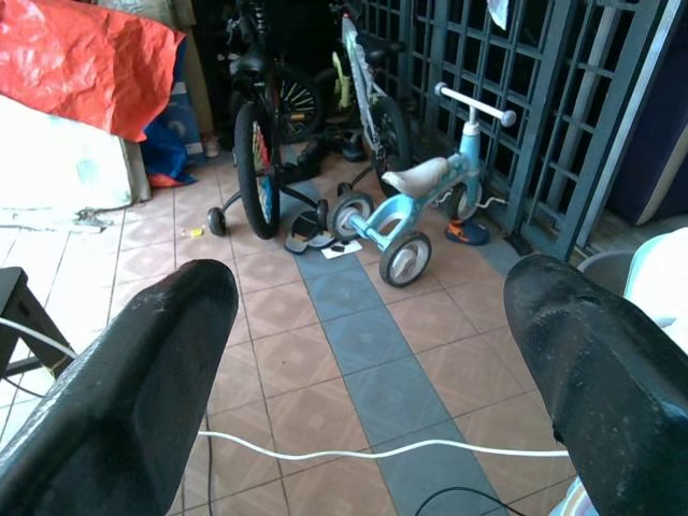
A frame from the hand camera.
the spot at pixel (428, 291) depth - 1184 millimetres
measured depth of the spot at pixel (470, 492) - 806 millimetres
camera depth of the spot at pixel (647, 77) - 999 millimetres
